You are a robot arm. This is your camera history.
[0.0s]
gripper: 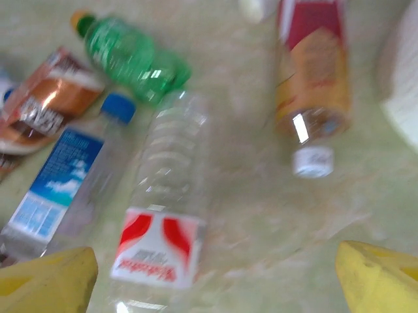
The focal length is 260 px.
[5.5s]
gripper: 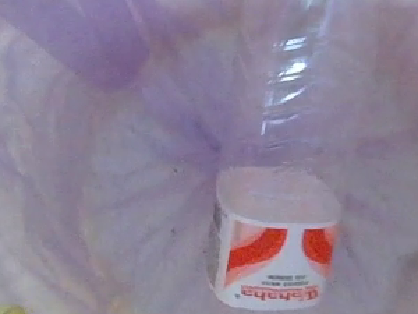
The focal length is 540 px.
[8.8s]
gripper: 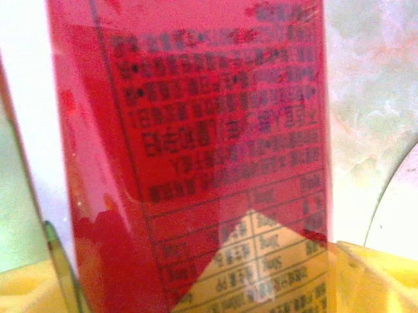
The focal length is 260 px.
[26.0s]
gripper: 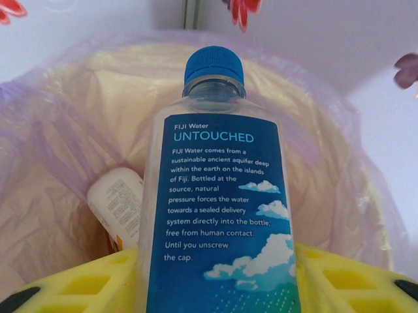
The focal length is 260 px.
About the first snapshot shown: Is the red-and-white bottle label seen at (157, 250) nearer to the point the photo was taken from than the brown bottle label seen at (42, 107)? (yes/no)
Yes.
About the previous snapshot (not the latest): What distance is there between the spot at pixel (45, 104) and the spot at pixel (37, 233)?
4.5 cm.
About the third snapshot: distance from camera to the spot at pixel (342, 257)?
8.0 cm.
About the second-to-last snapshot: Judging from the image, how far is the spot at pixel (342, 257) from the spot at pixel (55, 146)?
10.1 cm.
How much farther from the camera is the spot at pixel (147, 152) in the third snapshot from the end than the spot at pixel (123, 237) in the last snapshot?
7.3 cm.
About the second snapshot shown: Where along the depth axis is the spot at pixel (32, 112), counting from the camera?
24.1 cm.
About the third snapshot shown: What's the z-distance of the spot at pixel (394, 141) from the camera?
14.4 cm.
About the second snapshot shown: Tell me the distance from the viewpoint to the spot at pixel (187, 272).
34.2 cm.
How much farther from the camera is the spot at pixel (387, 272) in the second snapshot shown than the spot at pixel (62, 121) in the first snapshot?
7.0 cm.
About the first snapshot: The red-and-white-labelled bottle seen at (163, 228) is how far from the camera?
18.2 cm.
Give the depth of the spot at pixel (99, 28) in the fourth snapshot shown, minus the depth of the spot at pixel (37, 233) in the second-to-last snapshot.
32.7 cm.
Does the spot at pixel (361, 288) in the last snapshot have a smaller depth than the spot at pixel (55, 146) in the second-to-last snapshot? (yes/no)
Yes.
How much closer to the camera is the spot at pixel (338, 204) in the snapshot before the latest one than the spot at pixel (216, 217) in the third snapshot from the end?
14.1 cm.
